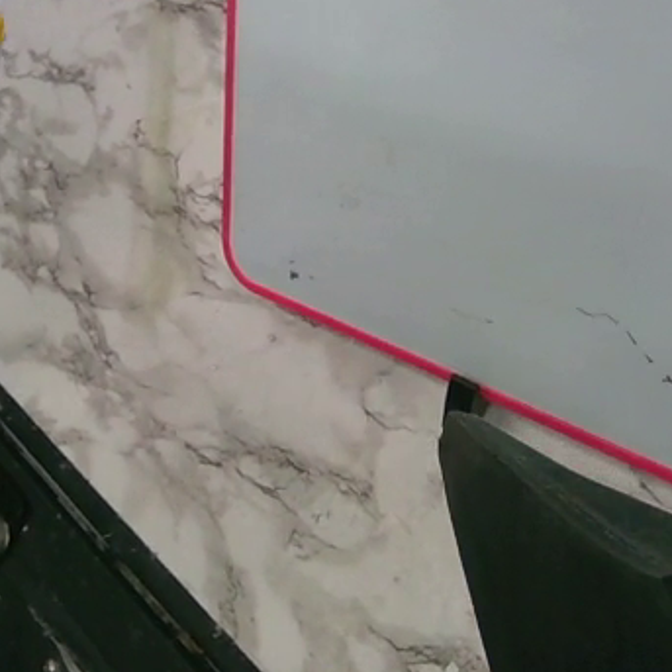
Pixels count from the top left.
- Suppose a fan blew on the whiteboard at (545,118) from the side that faces away from the centre of the picture. Which way would it get pushed, right or left?
= left
- With col = 1 - int(2 * x / width), which index would the whiteboard at (545,118) get, column 1 or column 0?
= column 0
